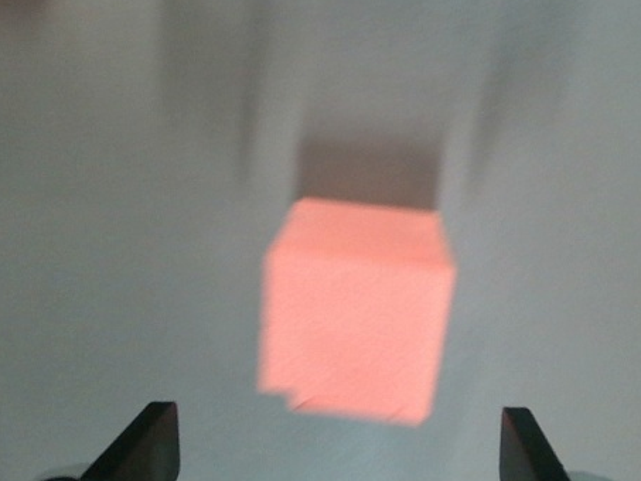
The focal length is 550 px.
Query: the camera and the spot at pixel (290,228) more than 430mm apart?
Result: no
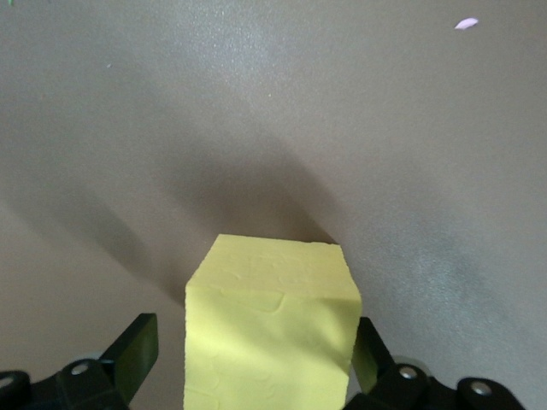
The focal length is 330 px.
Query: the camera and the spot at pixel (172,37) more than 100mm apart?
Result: yes
